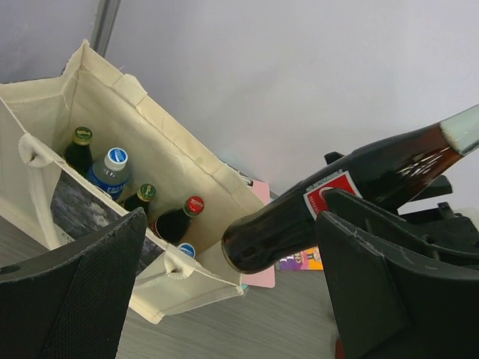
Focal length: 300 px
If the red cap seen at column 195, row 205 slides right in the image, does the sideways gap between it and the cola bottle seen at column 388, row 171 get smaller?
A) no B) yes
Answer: B
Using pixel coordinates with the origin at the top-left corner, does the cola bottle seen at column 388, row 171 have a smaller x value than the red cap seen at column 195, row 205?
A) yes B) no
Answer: B
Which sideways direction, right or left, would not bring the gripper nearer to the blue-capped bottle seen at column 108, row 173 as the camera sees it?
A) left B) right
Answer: B
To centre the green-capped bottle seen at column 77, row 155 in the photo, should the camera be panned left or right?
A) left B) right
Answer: A
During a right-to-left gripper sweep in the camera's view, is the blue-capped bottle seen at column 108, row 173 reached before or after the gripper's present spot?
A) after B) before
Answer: A
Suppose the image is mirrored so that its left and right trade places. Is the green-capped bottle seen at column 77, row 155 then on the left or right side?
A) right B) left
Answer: A
